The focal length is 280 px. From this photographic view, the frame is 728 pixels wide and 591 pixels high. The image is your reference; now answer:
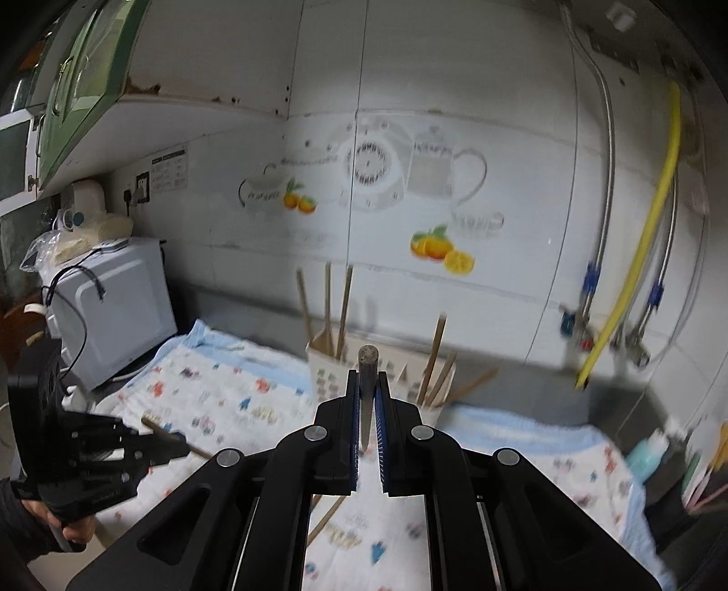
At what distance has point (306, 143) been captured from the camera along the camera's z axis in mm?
393

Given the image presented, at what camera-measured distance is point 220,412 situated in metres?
0.415

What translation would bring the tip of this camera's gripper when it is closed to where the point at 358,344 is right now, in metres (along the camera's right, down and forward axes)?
(-0.008, 0.015, 0.277)

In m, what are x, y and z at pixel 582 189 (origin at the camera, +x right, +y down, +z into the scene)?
(0.317, -0.173, 0.285)

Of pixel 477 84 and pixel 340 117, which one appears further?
pixel 340 117

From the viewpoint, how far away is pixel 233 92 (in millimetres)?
255

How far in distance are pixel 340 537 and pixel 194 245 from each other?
2.112 ft

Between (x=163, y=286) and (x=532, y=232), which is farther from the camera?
(x=163, y=286)

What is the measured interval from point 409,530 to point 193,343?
584 mm

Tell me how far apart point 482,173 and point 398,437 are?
375 mm

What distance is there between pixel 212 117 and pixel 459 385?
58.9 cm

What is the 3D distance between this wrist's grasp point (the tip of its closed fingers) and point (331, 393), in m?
0.276

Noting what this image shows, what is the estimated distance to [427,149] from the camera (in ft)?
1.130

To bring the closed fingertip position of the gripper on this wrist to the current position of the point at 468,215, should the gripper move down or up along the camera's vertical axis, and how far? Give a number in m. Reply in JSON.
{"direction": "up", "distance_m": 0.171}

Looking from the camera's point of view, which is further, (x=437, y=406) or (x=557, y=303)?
(x=557, y=303)

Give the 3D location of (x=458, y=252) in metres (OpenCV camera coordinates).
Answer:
(0.141, -0.085, 0.393)

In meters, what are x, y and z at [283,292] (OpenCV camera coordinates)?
(-0.154, -0.032, 0.528)

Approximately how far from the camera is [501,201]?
340 millimetres

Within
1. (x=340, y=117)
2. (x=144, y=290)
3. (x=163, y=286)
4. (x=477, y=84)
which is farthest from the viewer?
(x=163, y=286)

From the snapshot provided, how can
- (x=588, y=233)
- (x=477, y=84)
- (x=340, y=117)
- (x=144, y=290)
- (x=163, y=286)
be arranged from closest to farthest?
(x=477, y=84), (x=588, y=233), (x=340, y=117), (x=144, y=290), (x=163, y=286)

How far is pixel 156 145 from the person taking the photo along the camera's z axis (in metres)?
0.415

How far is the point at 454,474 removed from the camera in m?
0.062

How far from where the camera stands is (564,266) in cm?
33.9

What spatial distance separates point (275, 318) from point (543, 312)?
0.478 meters

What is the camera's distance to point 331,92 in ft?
1.128

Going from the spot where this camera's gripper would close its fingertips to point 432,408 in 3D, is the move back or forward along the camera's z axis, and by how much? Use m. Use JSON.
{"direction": "forward", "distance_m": 0.202}

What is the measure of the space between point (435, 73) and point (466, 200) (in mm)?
202
